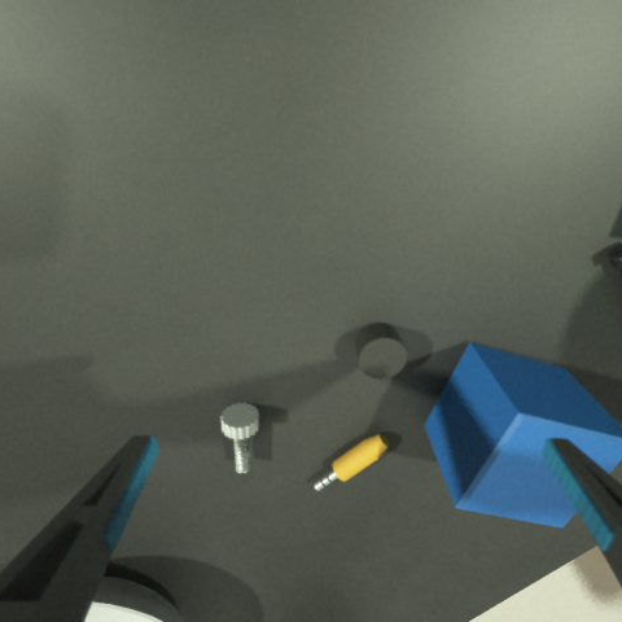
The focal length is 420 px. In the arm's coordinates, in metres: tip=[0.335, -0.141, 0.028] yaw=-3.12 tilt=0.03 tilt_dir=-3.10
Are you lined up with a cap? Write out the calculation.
Cap: at (380, 350)
Going straight down, the gripper lands at: (334, 323)
Error right in the picture ≈ 0.015 m
Error up in the picture ≈ -0.005 m
Picture right, in the arm's axes = (cos(yaw), sin(yaw)) = (cos(-3.12), sin(-3.12)) = (-1.000, -0.022)
Picture up, in the arm's axes = (-sin(yaw), cos(yaw)) = (0.022, -1.000)
Move = error right · picture right + error up · picture up = 0.015 · (-1.000, -0.022) + (-0.005) · (0.022, -1.000) = (-0.015, 0.005) m
Goal = tip + move = (0.335, -0.141) + (-0.015, 0.005) = (0.320, -0.136) m
Length of the move = √((-0.015)² + 0.005²) = 0.016 m
Lined up (within 0.02 m)? 0.016 < 0.02, so yes
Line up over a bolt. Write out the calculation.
Bolt: at (240, 428)
Going straight down, the gripper lands at: (334, 323)
Error right in the picture ≈ -0.035 m
Error up in the picture ≈ -0.036 m
Picture right, in the arm's axes = (cos(yaw), sin(yaw)) = (cos(-3.12), sin(-3.12)) = (-1.000, -0.022)
Picture up, in the arm's axes = (-sin(yaw), cos(yaw)) = (0.022, -1.000)
Move = error right · picture right + error up · picture up = -0.035 · (-1.000, -0.022) + (-0.036) · (0.022, -1.000) = (0.034, 0.037) m
Goal = tip + move = (0.335, -0.141) + (0.034, 0.037) = (0.369, -0.104) m
Length of the move = √(0.034² + 0.037²) = 0.050 m
Lined up already (within 0.02 m)? 0.050 ≥ 0.02, so no
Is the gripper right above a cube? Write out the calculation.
Cube: at (511, 432)
Going straight down, the gripper lands at: (334, 323)
Error right in the picture ≈ 0.051 m
Error up in the picture ≈ -0.015 m
Picture right, in the arm's axes = (cos(yaw), sin(yaw)) = (cos(-3.12), sin(-3.12)) = (-1.000, -0.022)
Picture up, in the arm's axes = (-sin(yaw), cos(yaw)) = (0.022, -1.000)
Move = error right · picture right + error up · picture up = 0.051 · (-1.000, -0.022) + (-0.015) · (0.022, -1.000) = (-0.051, 0.014) m
Goal = tip + move = (0.335, -0.141) + (-0.051, 0.014) = (0.284, -0.127) m
Length of the move = √((-0.051)² + 0.014²) = 0.053 m
Lined up (within 0.02 m)? 0.053 ≥ 0.02, so no
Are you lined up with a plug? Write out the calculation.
Plug: at (355, 460)
Going straight down, the gripper lands at: (334, 323)
Error right in the picture ≈ 0.011 m
Error up in the picture ≈ -0.060 m
Picture right, in the arm's axes = (cos(yaw), sin(yaw)) = (cos(-3.12), sin(-3.12)) = (-1.000, -0.022)
Picture up, in the arm's axes = (-sin(yaw), cos(yaw)) = (0.022, -1.000)
Move = error right · picture right + error up · picture up = 0.011 · (-1.000, -0.022) + (-0.060) · (0.022, -1.000) = (-0.012, 0.060) m
Goal = tip + move = (0.335, -0.141) + (-0.012, 0.060) = (0.323, -0.081) m
Length of the move = √((-0.012)² + 0.060²) = 0.061 m
Lined up (within 0.02 m)? 0.061 ≥ 0.02, so no
